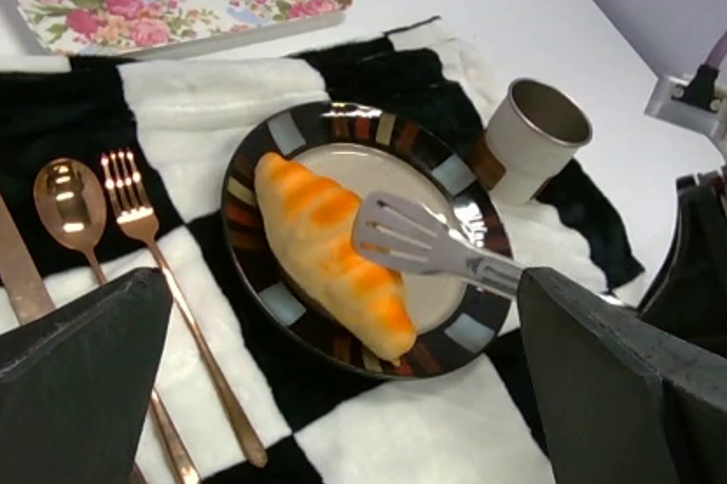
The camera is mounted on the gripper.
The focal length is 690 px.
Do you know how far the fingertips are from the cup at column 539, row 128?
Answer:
15.8 in
